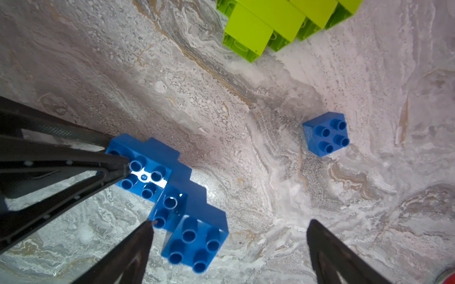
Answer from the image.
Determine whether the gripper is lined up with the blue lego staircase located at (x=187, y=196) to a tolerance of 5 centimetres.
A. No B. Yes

B

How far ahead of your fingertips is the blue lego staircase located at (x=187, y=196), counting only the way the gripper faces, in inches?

0.7 inches

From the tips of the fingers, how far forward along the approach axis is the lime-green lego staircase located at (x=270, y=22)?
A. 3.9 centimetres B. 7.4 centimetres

B

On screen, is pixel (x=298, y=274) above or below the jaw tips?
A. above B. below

B

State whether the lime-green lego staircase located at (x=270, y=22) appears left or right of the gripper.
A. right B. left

A

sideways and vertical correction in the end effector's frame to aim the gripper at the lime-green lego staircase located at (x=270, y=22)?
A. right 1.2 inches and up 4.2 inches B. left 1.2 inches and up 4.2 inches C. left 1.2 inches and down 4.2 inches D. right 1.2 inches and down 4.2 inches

A

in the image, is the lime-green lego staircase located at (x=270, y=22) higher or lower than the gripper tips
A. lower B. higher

B

